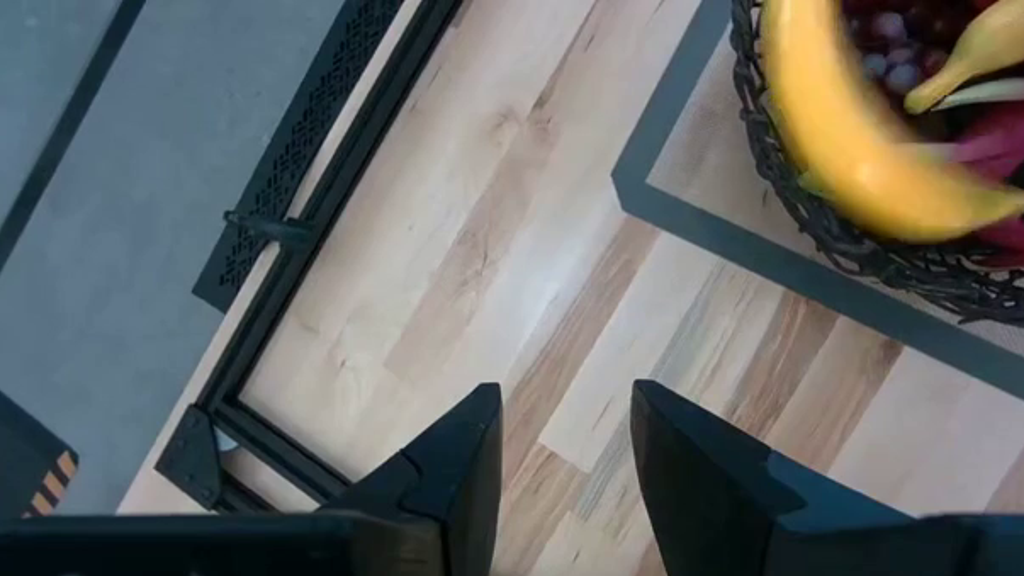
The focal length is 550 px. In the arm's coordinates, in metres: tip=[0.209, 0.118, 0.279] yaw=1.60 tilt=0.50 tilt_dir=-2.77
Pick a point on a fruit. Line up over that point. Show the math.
Fruit: at (907, 194)
Spot straight below the gripper: (603, 384)
Offset right in the picture ≈ 0.157 m
Offset up in the picture ≈ 0.096 m
Picture right, in the arm's axes = (cos(yaw), sin(yaw)) = (cos(1.60), sin(1.60)) = (-0.029, 1.000)
Picture up, in the arm's axes = (-sin(yaw), cos(yaw)) = (-1.000, -0.029)
Move = offset right × picture right + offset up × picture up = 0.157 × (-0.029, 1.000) + 0.096 × (-1.000, -0.029) = (-0.101, 0.154) m
New position = tip + move = (0.209, 0.118) + (-0.101, 0.154) = (0.108, 0.272) m
Length of the move = √((-0.101)² + 0.154²) = 0.184 m
Already lined up (within 0.02 m)? 0.184 ≥ 0.02, so no
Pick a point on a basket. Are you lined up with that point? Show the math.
Basket: at (1006, 296)
Spot straight below the gripper: (603, 384)
Offset right in the picture ≈ 0.205 m
Offset up in the picture ≈ 0.045 m
Picture right, in the arm's axes = (cos(yaw), sin(yaw)) = (cos(1.60), sin(1.60)) = (-0.029, 1.000)
Picture up, in the arm's axes = (-sin(yaw), cos(yaw)) = (-1.000, -0.029)
Move = offset right × picture right + offset up × picture up = 0.205 × (-0.029, 1.000) + 0.045 × (-1.000, -0.029) = (-0.051, 0.204) m
New position = tip + move = (0.209, 0.118) + (-0.051, 0.204) = (0.158, 0.322) m
Length of the move = √((-0.051)² + 0.204²) = 0.210 m
Lined up (within 0.02 m)? 0.210 ≥ 0.02, so no
